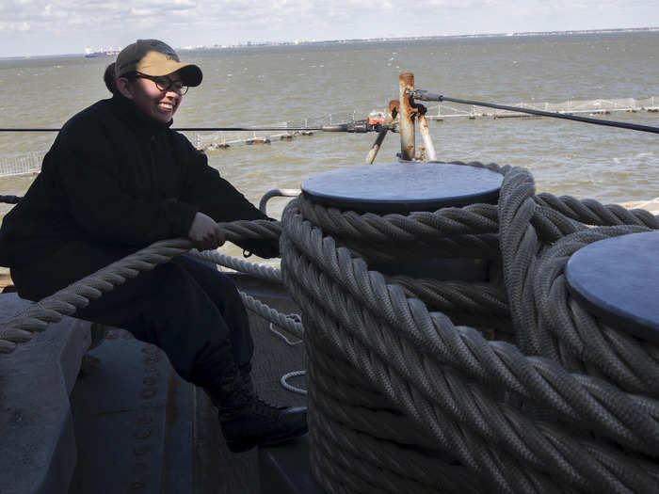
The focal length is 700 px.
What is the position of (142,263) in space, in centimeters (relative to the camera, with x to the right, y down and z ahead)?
(-45, 4, 169)

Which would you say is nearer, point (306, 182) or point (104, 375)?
point (306, 182)

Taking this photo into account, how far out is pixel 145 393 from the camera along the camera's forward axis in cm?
220

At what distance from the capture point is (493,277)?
114cm

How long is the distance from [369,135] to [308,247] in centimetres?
2556

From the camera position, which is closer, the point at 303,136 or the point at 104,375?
the point at 104,375

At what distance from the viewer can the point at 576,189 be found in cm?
1727

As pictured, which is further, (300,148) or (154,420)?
(300,148)

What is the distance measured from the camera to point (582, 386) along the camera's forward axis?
75 centimetres

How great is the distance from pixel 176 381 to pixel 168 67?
101 cm

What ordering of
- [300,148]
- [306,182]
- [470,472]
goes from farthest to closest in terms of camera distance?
[300,148] > [306,182] > [470,472]

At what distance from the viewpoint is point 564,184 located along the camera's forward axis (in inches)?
697

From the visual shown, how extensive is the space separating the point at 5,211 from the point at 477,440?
17.4 metres

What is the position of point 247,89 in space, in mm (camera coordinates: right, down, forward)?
(-6085, -11614, 51500)

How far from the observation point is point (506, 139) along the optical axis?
83.9 ft

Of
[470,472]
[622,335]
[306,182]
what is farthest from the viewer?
[306,182]

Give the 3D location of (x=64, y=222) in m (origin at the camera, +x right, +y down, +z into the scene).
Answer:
(-0.77, -0.07, 2.02)

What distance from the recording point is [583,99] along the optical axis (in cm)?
3747

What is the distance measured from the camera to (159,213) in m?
1.87

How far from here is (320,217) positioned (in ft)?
3.81

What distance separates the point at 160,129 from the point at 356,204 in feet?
3.98

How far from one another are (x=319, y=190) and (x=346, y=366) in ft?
1.00

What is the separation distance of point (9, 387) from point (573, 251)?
55.4 inches
